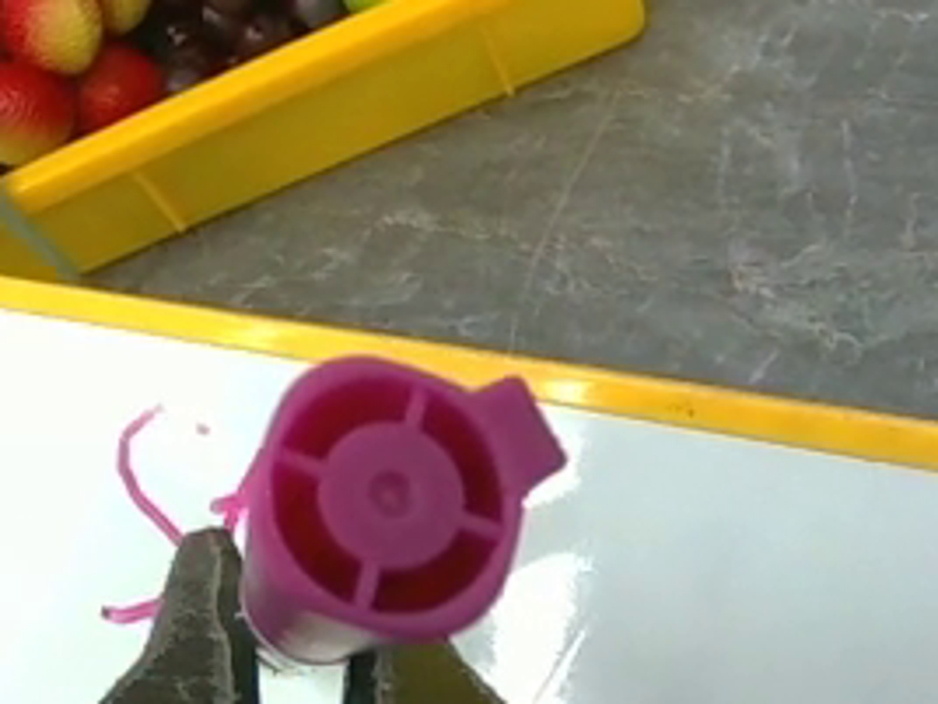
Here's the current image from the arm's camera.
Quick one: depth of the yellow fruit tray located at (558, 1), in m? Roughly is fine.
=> 0.43 m.
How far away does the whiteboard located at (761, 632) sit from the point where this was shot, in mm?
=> 179 mm.
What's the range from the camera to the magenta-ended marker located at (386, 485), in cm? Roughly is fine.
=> 8 cm.
